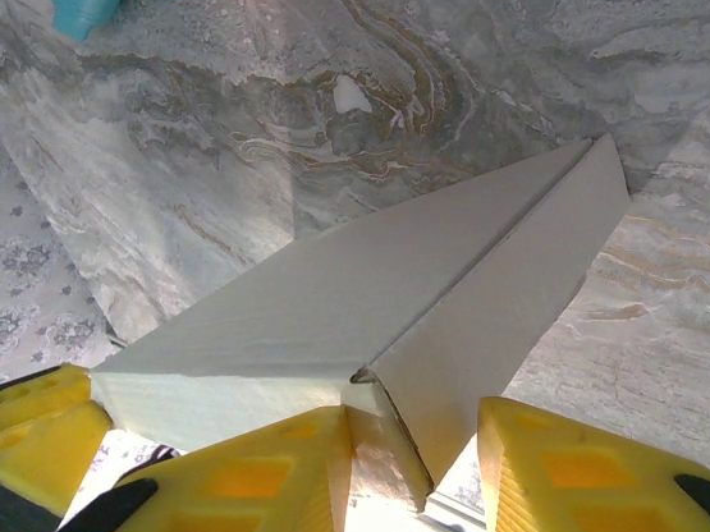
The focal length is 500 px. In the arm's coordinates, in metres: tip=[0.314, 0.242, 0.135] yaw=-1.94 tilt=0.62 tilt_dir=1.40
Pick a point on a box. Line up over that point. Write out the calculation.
Box: pixel (370, 298)
Going straight down, the gripper lands at: (420, 418)
Offset right in the image ≈ -0.027 m
Offset up in the image ≈ 0.003 m
Image right, in the arm's axes = (cos(yaw), sin(yaw)) = (cos(-1.94), sin(-1.94)) = (-0.361, -0.933)
Image up, in the arm's axes = (-sin(yaw), cos(yaw)) = (0.933, -0.361)
Move = offset right * image right + offset up * image up = -0.027 * (-0.361, -0.933) + 0.003 * (0.933, -0.361) = (0.013, 0.024) m
Goal = tip + move = (0.314, 0.242) + (0.013, 0.024) = (0.327, 0.266) m
Length of the move = sqrt(0.013^2 + 0.024^2) = 0.027 m
Already lined up (within 0.02 m)? 0.027 >= 0.02, so no
